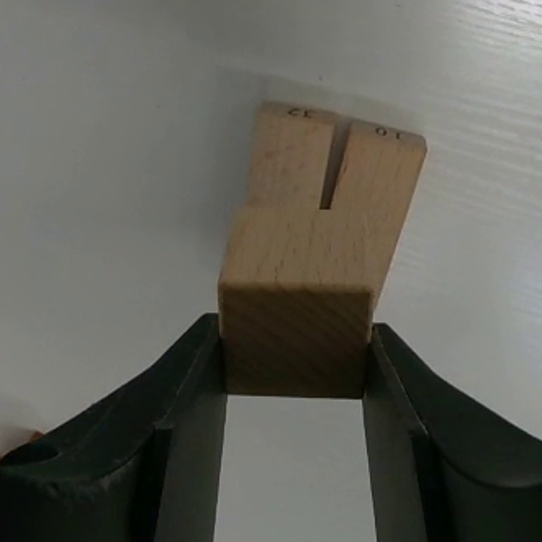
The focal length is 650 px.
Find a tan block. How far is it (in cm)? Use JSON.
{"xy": [295, 318], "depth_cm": 12.3}
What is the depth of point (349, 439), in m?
0.269
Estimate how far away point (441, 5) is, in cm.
18.9
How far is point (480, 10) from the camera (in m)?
0.188
